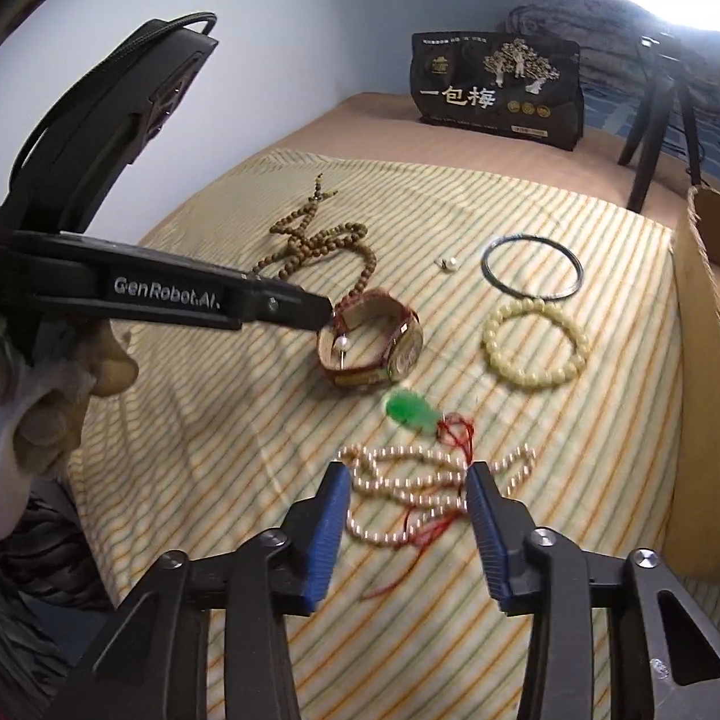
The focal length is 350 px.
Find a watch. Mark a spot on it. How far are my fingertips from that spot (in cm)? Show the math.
Where the fingertips would meet: pixel (411, 476), depth ≈ 12.9 cm
Watch: pixel (397, 360), depth ≈ 18.1 cm
Ahead = object depth − fingertip depth = 18.1 − 12.9 = 5.2 cm
Right of the fingertips ≈ -0.7 cm
Down from the fingertips ≈ -4.7 cm
Total distance = √(ahead² + right² + down²) = √(5.2² + (-0.7)² + (-4.7)²) = 7.0 cm
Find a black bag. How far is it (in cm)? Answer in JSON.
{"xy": [499, 83], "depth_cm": 30.9}
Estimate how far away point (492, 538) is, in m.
0.080
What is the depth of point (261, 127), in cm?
42.9
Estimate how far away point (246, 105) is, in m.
0.384
